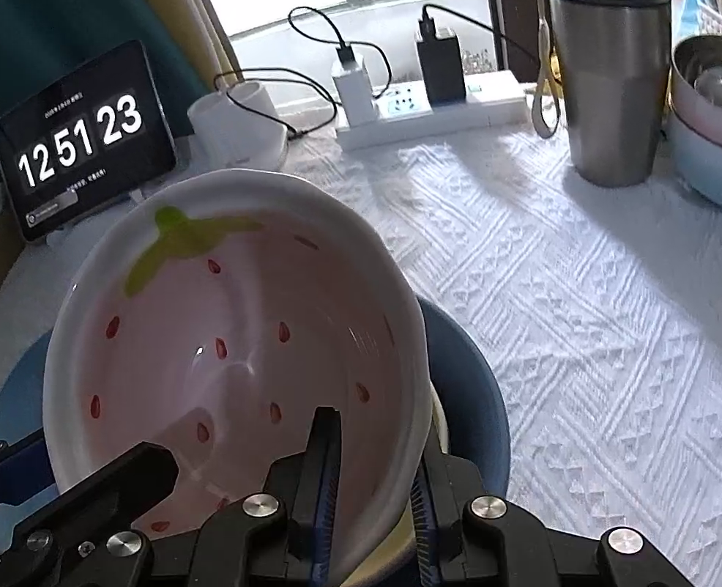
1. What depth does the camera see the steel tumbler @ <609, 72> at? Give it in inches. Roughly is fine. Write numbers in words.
nine inches
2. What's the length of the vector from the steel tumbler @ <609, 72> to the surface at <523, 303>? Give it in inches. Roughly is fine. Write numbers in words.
seven inches
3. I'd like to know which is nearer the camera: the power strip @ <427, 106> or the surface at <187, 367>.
the surface at <187, 367>
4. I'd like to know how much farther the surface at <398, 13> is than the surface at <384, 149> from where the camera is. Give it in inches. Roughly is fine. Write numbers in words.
forty-eight inches
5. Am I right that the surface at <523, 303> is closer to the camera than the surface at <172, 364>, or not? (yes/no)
no
